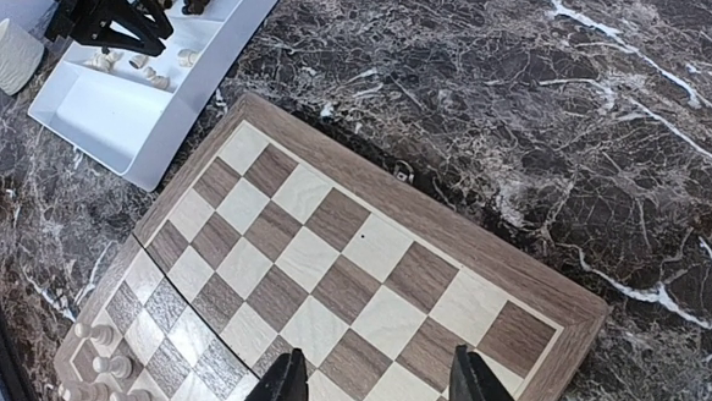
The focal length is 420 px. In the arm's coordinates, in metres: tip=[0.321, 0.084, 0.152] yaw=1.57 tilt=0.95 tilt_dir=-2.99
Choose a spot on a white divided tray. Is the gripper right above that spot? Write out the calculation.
White divided tray: at (132, 125)
Where the gripper would land: (427, 367)
Gap right in the picture: about -0.277 m
Gap up in the picture: about 0.203 m
Picture right, in the arm's axes = (cos(yaw), sin(yaw)) = (cos(1.57), sin(1.57)) = (0.001, 1.000)
Picture up, in the arm's axes = (-sin(yaw), cos(yaw)) = (-1.000, 0.001)
Move = gap right * picture right + gap up * picture up = -0.277 * (0.001, 1.000) + 0.203 * (-1.000, 0.001) = (-0.203, -0.277) m
Target = tip + move = (0.321, 0.084) + (-0.203, -0.277) = (0.118, -0.193) m
Distance to move = sqrt((-0.203)^2 + (-0.277)^2) = 0.343 m
Lined up (within 0.02 m)? 0.343 >= 0.02, so no
